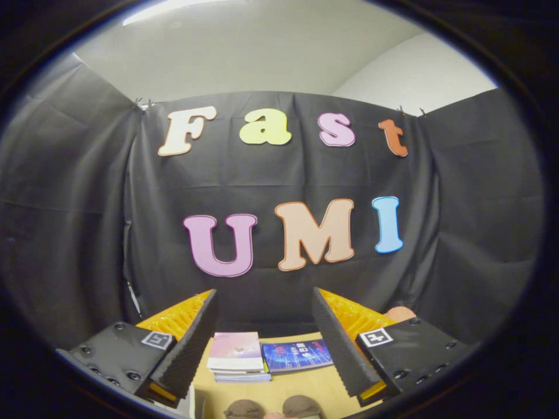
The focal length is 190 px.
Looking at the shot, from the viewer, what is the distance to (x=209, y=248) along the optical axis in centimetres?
78.2

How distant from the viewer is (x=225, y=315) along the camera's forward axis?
0.747m

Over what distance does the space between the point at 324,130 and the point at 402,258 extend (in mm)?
889

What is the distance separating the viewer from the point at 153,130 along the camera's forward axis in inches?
31.24

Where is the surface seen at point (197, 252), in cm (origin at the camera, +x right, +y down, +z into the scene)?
(-36.3, 21.9, 77.4)

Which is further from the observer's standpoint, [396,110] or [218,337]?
[396,110]

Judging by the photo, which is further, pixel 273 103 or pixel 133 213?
pixel 273 103

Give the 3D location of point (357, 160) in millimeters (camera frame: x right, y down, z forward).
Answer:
(413, -296, 919)

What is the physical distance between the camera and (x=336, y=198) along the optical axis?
86.7 cm

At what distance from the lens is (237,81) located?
6.268 feet

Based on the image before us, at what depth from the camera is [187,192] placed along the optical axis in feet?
2.597

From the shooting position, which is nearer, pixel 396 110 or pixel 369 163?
pixel 369 163

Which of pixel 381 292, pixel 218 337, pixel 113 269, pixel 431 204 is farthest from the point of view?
pixel 431 204

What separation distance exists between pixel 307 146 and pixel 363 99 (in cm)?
157.9

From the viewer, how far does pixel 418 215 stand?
0.874 meters

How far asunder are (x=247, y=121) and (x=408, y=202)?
1010 millimetres

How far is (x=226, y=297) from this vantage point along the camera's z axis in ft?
2.509

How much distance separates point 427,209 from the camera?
0.890 m

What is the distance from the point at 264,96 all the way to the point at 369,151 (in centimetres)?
69.4

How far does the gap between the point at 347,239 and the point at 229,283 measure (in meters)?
0.591

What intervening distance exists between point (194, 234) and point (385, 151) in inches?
44.92

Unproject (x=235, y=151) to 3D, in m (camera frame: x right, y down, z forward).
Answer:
(-0.203, -0.313, 0.843)

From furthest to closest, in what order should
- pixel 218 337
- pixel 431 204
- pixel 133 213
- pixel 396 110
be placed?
1. pixel 396 110
2. pixel 431 204
3. pixel 133 213
4. pixel 218 337
